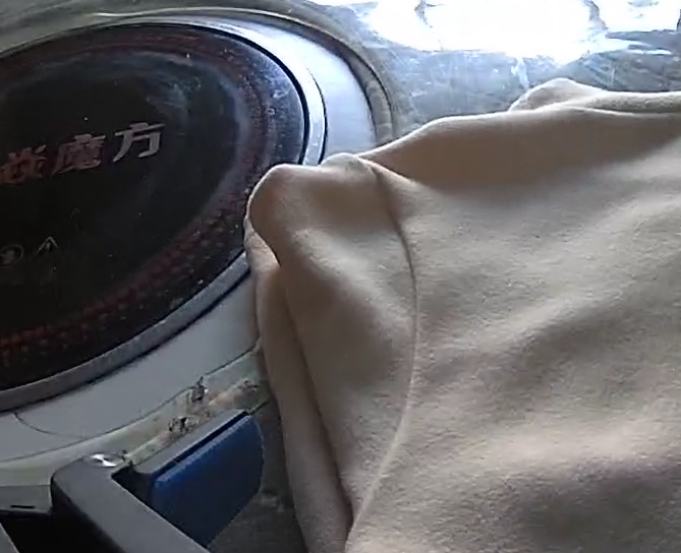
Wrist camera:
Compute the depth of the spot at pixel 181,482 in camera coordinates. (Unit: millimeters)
The camera is 117mm from the spot at pixel 181,482.
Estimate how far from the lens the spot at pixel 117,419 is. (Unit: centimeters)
It's 19.7cm away.
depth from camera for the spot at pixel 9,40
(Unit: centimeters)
Approximately 37.3cm.
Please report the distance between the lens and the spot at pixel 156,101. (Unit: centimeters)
About 31.1cm.
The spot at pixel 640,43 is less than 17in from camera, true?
yes
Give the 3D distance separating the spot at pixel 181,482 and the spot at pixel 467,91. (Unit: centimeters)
roughly 21.3cm
